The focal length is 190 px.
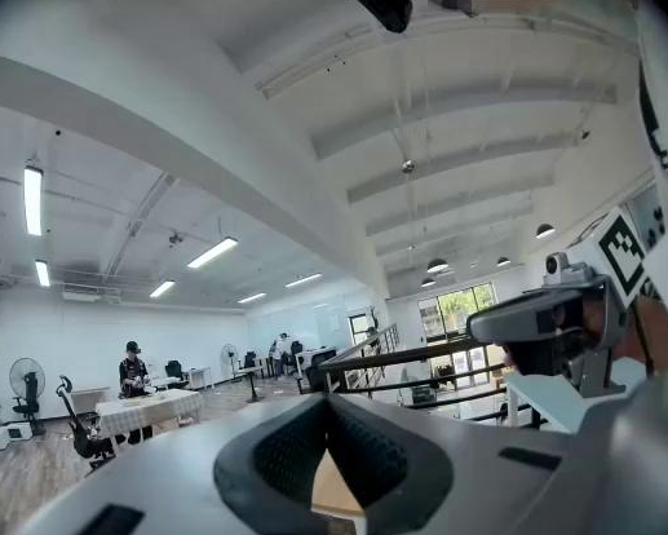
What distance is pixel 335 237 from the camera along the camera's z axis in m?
2.58

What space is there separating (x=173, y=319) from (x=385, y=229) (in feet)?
23.09

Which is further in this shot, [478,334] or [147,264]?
[147,264]

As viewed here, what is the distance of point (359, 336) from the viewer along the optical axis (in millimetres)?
6125

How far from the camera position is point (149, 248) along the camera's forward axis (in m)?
3.42

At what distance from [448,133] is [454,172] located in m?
1.11

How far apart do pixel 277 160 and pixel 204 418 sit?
14.694ft

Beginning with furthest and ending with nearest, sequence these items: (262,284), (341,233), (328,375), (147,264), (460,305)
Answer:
(262,284)
(460,305)
(147,264)
(341,233)
(328,375)

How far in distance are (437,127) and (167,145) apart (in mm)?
3707

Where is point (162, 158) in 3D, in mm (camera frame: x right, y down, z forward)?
(-840, -584, 728)

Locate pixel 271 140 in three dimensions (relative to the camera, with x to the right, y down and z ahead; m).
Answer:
(-0.523, -1.133, 1.546)

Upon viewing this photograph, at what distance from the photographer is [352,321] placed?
6.33 metres

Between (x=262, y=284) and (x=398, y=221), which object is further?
(x=262, y=284)

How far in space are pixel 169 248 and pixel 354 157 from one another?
14.550 feet

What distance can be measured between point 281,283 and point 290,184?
5.92 meters

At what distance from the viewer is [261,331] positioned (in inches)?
272.45

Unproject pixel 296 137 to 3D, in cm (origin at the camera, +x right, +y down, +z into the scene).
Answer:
(-42.2, -155.8, 212.6)

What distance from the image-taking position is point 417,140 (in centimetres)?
299.4

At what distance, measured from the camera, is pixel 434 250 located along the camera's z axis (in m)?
6.63

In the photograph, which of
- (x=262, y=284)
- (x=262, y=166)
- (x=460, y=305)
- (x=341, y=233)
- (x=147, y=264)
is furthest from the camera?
(x=262, y=284)

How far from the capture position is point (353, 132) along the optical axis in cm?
257.0

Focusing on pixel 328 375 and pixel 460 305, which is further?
pixel 460 305

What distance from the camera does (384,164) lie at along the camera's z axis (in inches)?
138.16
